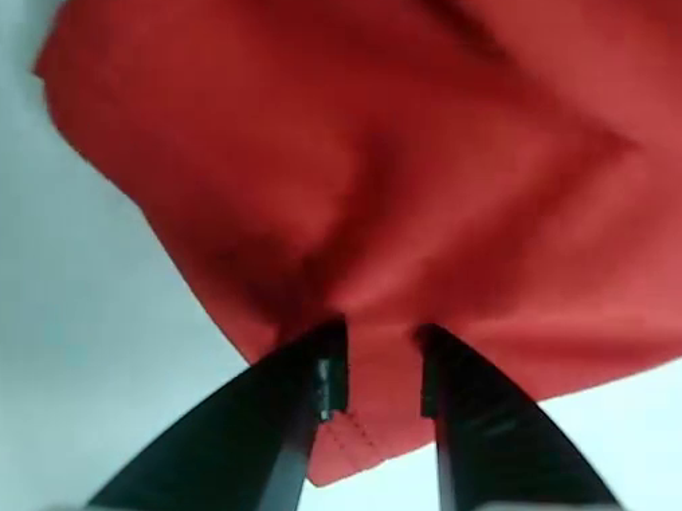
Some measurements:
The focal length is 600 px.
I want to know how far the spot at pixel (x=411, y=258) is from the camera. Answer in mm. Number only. 124
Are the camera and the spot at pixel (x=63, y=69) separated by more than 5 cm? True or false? true
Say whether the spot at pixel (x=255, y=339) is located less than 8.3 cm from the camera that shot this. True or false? false
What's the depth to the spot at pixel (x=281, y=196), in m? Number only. 0.121
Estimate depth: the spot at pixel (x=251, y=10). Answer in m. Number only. 0.107
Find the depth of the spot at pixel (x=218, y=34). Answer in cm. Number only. 10.8
